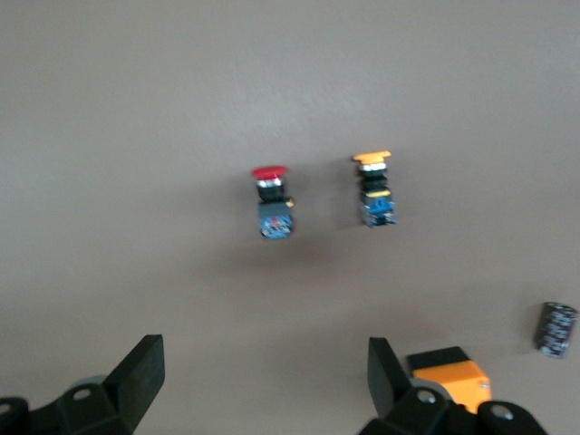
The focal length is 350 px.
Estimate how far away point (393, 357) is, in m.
0.129
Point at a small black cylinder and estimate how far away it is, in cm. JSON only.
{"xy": [555, 329], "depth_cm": 42.0}
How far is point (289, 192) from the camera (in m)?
0.408
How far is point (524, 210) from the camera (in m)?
0.413
